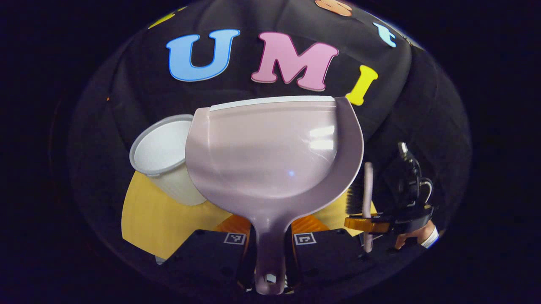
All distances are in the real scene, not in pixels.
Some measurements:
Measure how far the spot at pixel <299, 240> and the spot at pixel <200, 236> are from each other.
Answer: 63 mm.
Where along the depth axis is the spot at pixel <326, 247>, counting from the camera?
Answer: 54 mm.
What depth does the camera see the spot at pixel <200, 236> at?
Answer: 64 mm.
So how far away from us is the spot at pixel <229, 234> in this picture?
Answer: 70 mm.
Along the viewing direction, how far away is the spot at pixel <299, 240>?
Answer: 65 mm.
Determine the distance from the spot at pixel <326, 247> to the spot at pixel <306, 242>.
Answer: 13 mm.
